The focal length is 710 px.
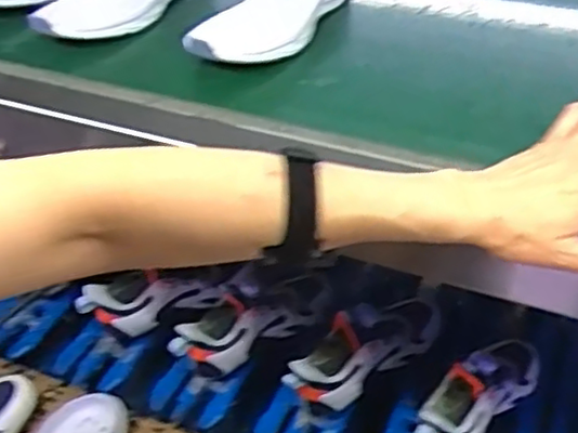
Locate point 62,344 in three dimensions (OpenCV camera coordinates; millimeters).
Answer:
(-281, 159, 943)

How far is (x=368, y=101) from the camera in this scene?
1.936ft

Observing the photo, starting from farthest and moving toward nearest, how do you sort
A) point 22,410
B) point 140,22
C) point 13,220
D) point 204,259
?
1. point 22,410
2. point 140,22
3. point 204,259
4. point 13,220

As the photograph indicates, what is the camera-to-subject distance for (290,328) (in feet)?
2.983

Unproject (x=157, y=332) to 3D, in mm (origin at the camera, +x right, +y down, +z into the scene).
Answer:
(-164, 147, 939)

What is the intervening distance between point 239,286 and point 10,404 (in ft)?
0.891

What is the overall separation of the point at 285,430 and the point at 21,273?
506 mm

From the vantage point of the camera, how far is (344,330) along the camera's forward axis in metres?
0.801

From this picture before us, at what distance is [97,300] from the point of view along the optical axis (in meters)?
0.901

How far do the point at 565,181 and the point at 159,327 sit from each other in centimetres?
64.1

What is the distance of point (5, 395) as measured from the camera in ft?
2.715

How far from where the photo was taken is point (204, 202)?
39.5 cm

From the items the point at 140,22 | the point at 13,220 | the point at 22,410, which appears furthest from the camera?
the point at 22,410

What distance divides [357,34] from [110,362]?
52.5cm

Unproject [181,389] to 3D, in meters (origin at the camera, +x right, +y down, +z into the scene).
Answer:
(-0.125, 0.203, 0.876)

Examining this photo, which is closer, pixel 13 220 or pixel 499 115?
pixel 13 220

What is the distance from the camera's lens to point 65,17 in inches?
29.48

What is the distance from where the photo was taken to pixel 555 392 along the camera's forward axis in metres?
0.875

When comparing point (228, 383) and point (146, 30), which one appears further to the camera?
point (228, 383)

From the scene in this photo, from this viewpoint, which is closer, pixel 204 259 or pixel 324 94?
pixel 204 259

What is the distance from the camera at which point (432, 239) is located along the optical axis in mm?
438

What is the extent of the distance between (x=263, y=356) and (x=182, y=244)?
21.09 inches

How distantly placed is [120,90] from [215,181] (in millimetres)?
266
